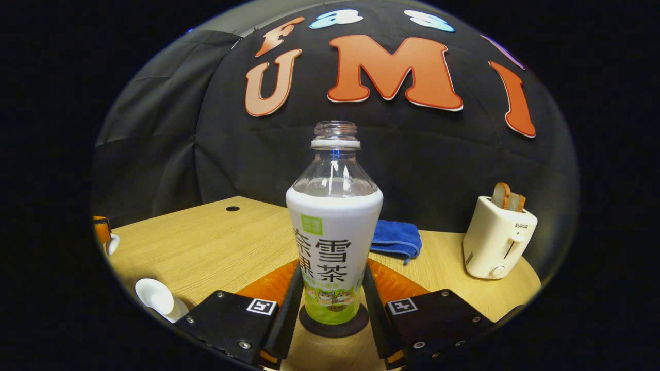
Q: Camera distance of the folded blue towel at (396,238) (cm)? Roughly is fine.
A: Approx. 33 centimeters
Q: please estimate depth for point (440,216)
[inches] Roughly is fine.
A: Approx. 15 inches
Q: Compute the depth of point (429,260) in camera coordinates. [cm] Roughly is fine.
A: Approx. 29 centimeters
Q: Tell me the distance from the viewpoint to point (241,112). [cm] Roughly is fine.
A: Approx. 54 centimeters
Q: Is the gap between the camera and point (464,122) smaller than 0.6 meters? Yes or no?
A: Yes
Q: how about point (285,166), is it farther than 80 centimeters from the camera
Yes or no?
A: No
